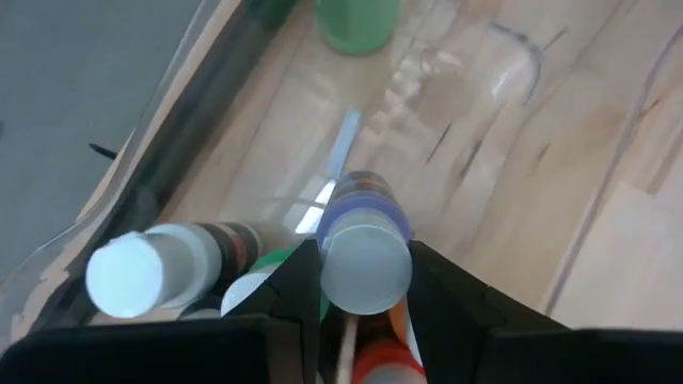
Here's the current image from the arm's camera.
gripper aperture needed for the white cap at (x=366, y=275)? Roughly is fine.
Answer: Close to 2 centimeters.
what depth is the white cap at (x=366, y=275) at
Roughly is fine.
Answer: The white cap at (x=366, y=275) sits about 9 centimeters away.
